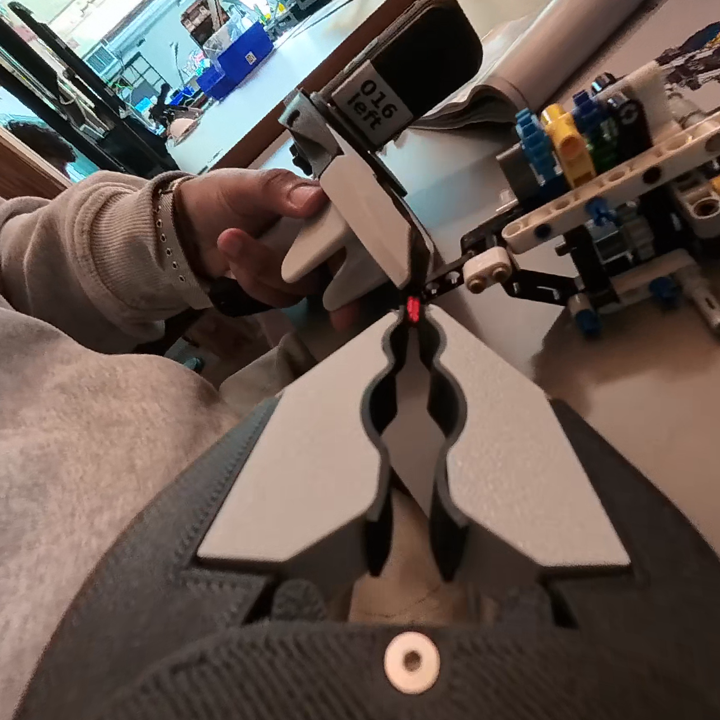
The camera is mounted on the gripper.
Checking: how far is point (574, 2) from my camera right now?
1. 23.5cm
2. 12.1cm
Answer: 1
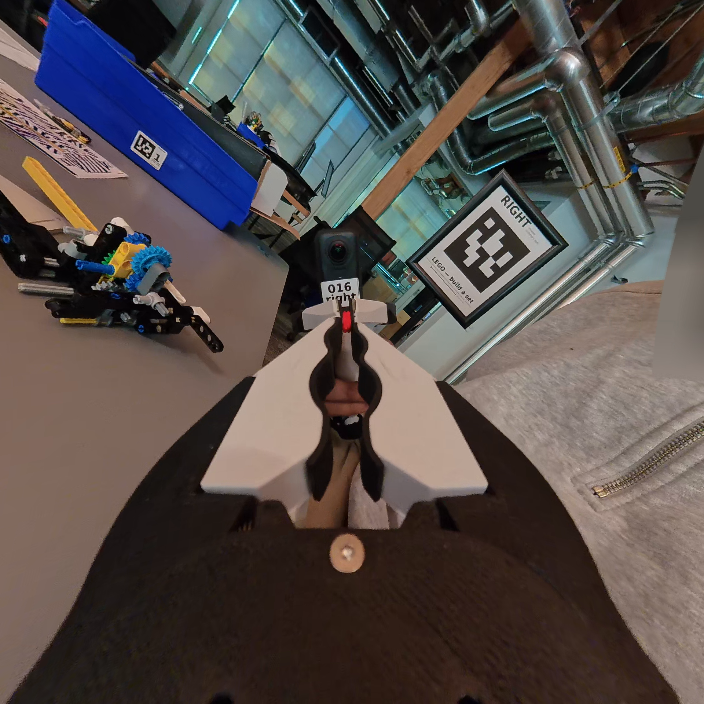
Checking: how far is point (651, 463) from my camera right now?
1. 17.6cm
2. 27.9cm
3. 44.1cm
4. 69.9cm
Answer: 1
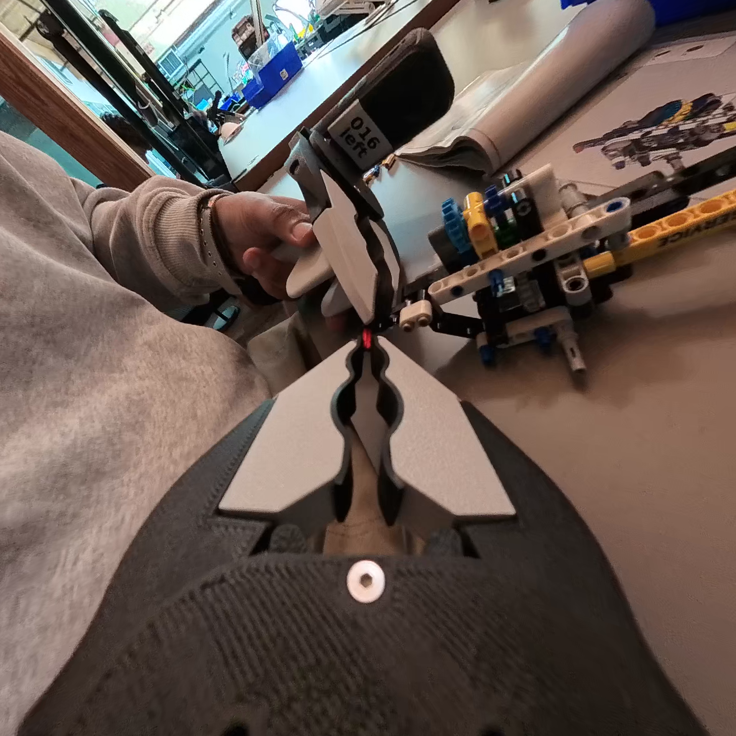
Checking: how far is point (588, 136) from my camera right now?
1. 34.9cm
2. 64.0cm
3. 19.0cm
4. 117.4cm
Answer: 3
